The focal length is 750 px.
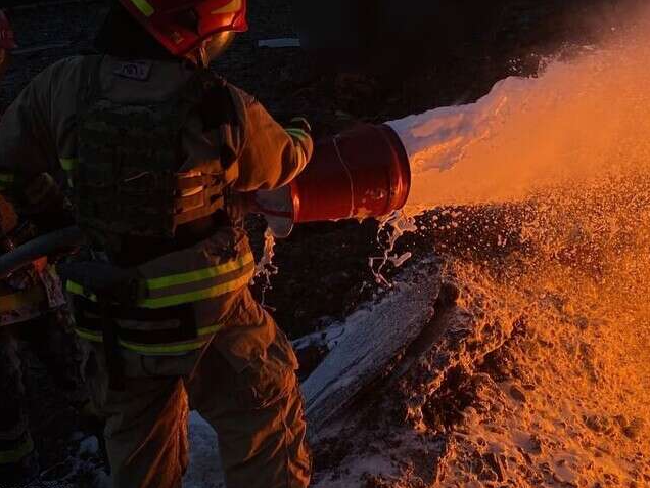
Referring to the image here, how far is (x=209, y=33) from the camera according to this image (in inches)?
83.4

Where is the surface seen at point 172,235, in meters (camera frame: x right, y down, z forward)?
(-0.43, -0.02, 2.11)

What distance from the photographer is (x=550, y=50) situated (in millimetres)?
7137

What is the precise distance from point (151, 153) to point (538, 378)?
2.33m

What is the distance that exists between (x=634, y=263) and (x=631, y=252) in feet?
0.24

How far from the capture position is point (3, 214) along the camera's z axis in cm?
321

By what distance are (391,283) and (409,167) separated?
1448 millimetres

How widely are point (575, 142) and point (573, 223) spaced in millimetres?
709

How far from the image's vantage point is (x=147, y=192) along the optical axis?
2041mm

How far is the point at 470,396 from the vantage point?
3312mm

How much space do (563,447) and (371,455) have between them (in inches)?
33.8

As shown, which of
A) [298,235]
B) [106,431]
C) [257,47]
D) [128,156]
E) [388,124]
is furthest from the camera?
[257,47]

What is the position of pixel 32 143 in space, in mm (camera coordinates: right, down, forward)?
(-873, -299, 2247)

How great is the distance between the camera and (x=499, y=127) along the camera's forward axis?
3379mm

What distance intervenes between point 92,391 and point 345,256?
2405 millimetres

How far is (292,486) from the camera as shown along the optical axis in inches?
93.4

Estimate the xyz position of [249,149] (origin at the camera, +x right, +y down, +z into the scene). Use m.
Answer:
(-0.22, -0.27, 2.17)

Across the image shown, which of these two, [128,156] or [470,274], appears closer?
[128,156]

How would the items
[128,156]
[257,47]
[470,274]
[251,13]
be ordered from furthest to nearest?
[251,13] → [257,47] → [470,274] → [128,156]

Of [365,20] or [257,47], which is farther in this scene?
[257,47]

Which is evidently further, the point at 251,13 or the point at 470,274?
the point at 251,13

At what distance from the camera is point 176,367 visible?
7.18 ft

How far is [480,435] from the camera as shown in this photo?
10.3ft
